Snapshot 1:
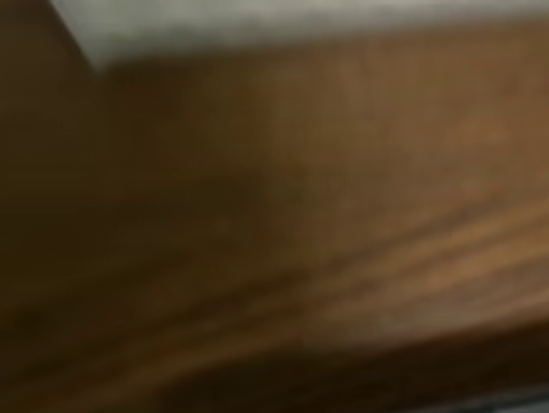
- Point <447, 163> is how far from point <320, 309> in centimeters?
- 7.0 cm
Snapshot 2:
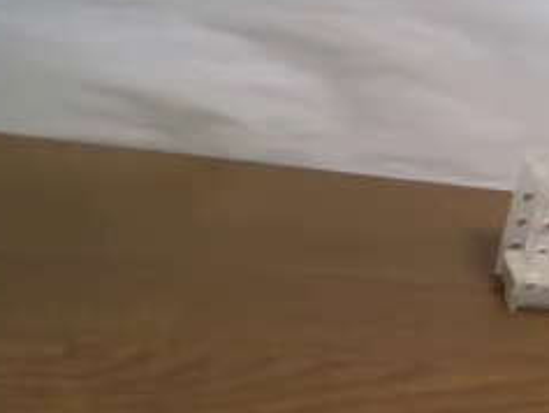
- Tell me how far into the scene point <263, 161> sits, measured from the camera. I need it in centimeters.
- 64.4 cm
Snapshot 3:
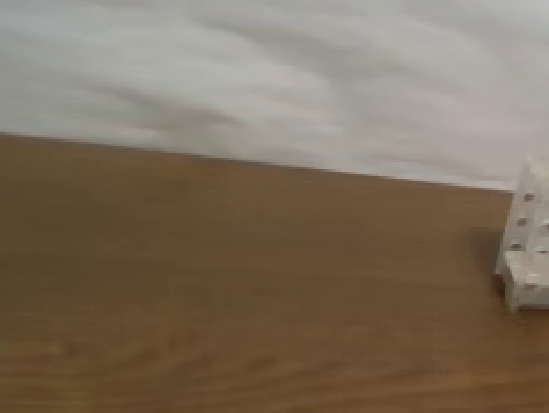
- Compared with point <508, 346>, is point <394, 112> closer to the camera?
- nope
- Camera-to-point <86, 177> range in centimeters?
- 59.7 cm
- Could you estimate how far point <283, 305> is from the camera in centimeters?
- 46.3 cm
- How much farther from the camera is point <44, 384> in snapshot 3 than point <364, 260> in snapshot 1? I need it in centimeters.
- 13.2 cm
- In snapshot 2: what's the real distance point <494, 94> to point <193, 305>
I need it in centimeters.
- 30.8 cm
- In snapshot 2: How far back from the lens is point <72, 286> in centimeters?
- 46.7 cm
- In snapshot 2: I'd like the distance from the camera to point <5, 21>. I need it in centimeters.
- 60.5 cm
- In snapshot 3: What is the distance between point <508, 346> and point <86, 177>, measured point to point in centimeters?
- 33.5 cm
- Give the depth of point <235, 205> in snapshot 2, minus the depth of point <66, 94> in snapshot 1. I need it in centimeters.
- 29.9 cm
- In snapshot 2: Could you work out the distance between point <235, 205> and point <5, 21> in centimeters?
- 20.9 cm
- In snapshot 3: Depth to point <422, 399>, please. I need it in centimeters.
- 38.9 cm
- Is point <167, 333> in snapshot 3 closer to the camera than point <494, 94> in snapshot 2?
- yep
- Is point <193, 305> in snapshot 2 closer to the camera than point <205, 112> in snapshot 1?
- nope
